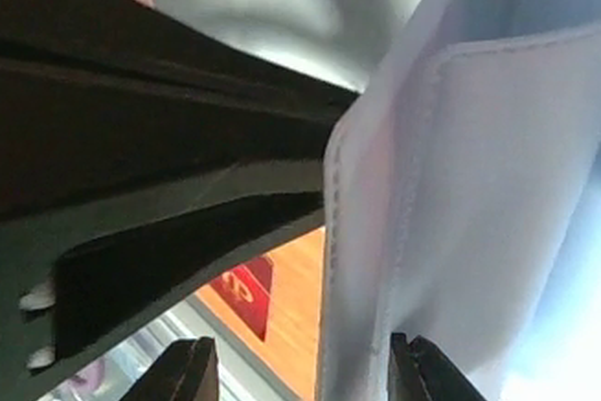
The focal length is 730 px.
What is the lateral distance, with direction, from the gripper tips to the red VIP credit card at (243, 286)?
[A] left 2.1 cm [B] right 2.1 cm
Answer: [A] left 2.1 cm
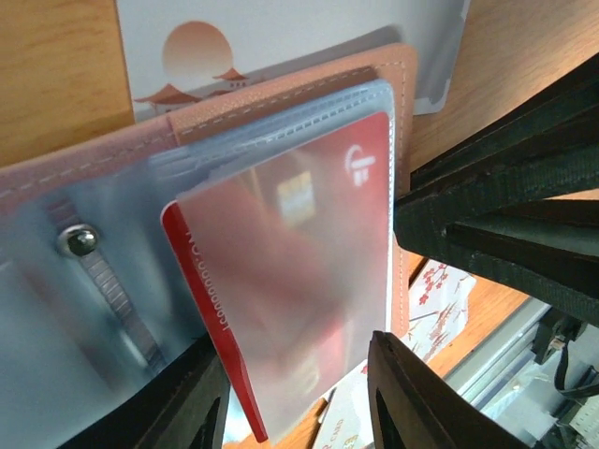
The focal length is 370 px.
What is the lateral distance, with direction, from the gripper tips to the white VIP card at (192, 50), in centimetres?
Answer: Left 1.9 cm.
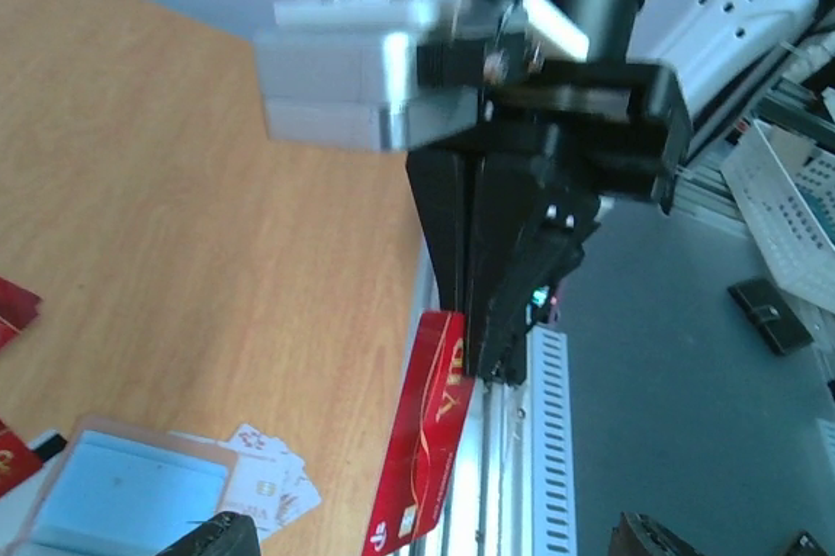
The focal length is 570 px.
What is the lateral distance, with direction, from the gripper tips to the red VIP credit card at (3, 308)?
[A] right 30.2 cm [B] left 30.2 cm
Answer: [B] left 30.2 cm
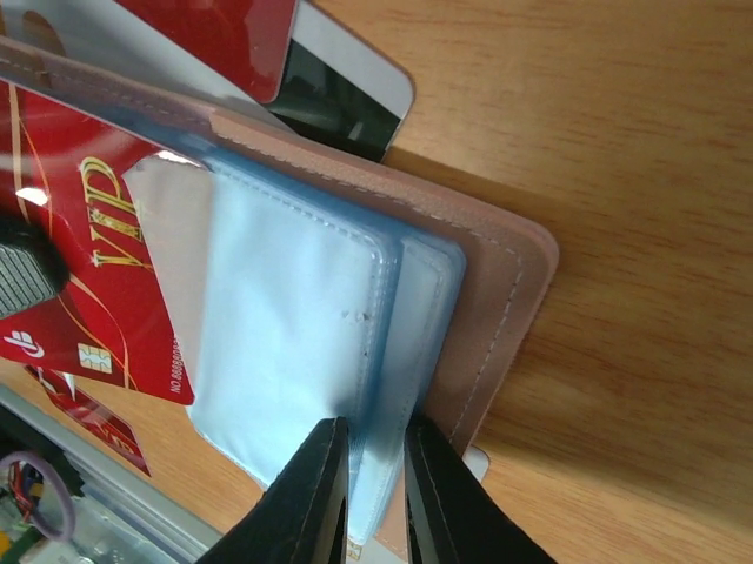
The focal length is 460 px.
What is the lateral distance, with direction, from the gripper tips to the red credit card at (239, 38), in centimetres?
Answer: Left 2.0 cm.
